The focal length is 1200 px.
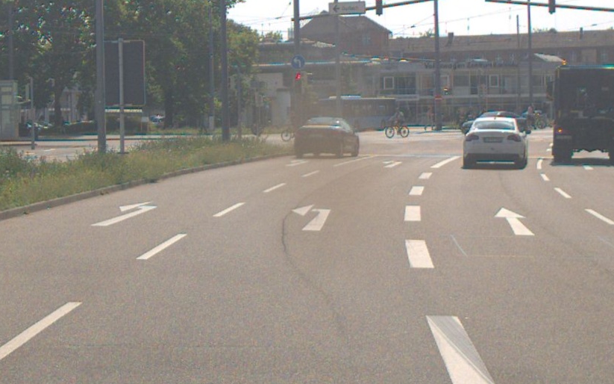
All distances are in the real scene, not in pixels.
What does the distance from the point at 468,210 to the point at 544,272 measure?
26.3ft

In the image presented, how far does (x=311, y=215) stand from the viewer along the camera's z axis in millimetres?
19133

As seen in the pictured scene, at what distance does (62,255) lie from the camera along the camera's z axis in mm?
13097

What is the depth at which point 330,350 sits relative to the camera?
8.23 metres

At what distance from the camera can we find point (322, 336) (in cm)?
864

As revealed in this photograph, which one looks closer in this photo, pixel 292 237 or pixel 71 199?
pixel 292 237

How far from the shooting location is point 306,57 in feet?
164

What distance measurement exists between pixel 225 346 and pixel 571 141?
1358 inches

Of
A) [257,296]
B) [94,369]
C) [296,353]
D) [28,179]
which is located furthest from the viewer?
[28,179]

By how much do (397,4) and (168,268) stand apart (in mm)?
38674

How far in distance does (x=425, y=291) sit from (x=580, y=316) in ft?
5.53

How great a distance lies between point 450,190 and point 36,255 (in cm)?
1379

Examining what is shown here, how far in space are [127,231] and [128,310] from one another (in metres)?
6.71

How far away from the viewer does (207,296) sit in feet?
34.7

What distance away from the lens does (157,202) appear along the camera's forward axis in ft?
70.1

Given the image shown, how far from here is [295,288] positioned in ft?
36.4

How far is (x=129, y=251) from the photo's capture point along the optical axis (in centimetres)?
1351

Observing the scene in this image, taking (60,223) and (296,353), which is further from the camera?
(60,223)

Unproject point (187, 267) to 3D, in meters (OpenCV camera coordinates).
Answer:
(-1.23, 0.74, 12.47)

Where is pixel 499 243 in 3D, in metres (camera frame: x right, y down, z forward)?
(2.37, 0.60, 15.34)

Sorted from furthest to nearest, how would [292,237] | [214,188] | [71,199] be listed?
[214,188] → [71,199] → [292,237]

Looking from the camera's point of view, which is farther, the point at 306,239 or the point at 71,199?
the point at 71,199

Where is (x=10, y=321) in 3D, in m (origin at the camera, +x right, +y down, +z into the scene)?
(-2.22, 0.93, 8.95)
